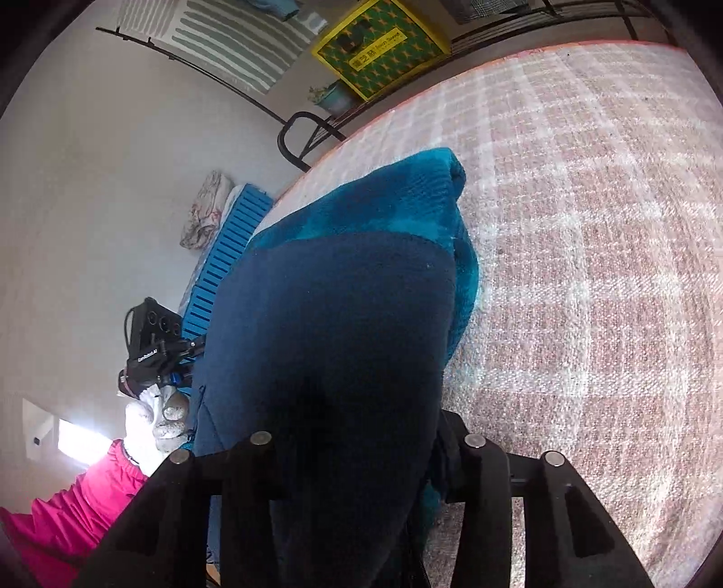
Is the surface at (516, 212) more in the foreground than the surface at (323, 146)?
Yes.

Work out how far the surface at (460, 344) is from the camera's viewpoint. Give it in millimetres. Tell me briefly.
Its depth is about 132 millimetres.

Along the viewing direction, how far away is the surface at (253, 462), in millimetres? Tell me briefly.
Roughly 67 millimetres from the viewpoint.

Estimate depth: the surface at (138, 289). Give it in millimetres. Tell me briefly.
1878 millimetres from the camera.

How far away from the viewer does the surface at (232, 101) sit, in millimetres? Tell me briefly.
Approximately 1117 millimetres.

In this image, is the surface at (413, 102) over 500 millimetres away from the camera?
No.

